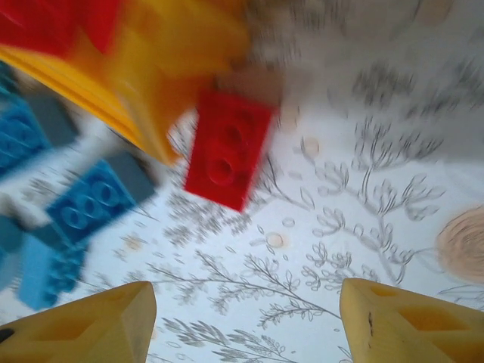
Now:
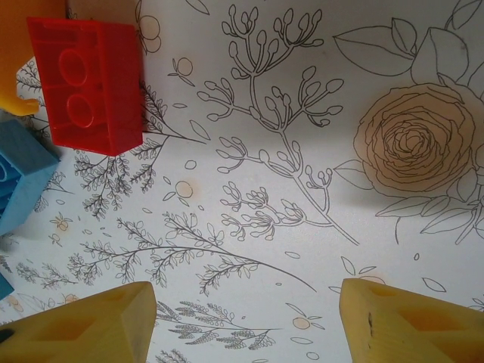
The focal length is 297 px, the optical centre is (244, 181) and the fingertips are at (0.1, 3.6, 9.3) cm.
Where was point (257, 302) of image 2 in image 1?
[311, 341]
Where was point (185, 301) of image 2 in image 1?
[240, 330]
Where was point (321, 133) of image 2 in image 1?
[413, 224]
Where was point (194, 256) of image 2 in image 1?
[264, 295]
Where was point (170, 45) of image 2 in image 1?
[303, 129]
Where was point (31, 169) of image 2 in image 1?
[140, 198]
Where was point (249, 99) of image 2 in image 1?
[360, 186]
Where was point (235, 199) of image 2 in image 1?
[320, 257]
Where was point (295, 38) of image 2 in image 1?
[413, 154]
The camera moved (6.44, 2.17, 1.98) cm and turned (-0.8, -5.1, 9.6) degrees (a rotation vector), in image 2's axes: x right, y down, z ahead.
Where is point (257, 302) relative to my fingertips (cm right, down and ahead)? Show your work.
Same point in image 1: (311, 341)
Lens distortion: small
With the camera's turn undone = (311, 341) rotated by (0.8, 5.1, -9.6) degrees = (365, 324)
Disparity in x = 365 - 257 = 108 px
Pixels from centre = 365 - 244 = 121 px
Depth = (focal length × move right - pixels from centre × move ahead) / disparity = (297 × 6.44 - 121 × 1.98) / 108 = (1912.68 - 239.58) / 108 = 1673.1 / 108 = 15.5 cm
Right of the camera = (x - centre x) × depth / focal length = (257 - 244) × 15.5 / 297 = 0.7 cm
Down from the camera = (y - centre y) × depth / focal length = (302 - 181) × 15.5 / 297 = 6.3 cm
Offset = (right, down, depth) - fingertips = (0.7, 6.3, 15.5) - (0.1, 3.6, 9.3) = (0.6, 2.7, 6.2) cm
Between the fingers? no
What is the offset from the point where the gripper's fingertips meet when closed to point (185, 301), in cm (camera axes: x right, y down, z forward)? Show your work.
Same point in image 1: (240, 330)
Lens distortion: small
With the camera's turn undone = (240, 330) rotated by (0.8, 5.1, -9.6) degrees = (291, 322)
Disparity in x = 291 - 185 = 106 px
Pixels from centre = 291 - 244 = 47 px
Depth = (focal length × move right - pixels from centre × move ahead) / disparity = (297 × 6.44 - 47 × 1.98) / 106 = (1912.68 - 93.06) / 106 = 1819.62 / 106 = 17.2 cm
Right of the camera = (x - centre x) × depth / focal length = (185 - 244) × 17.2 / 297 = -3.4 cm
Down from the camera = (y - centre y) × depth / focal length = (301 - 181) × 17.2 / 297 = 6.9 cm
Offset = (right, down, depth) - fingertips = (-3.4, 6.9, 17.2) - (0.1, 3.6, 9.3) = (-3.5, 3.3, 7.9) cm
Between the fingers? no
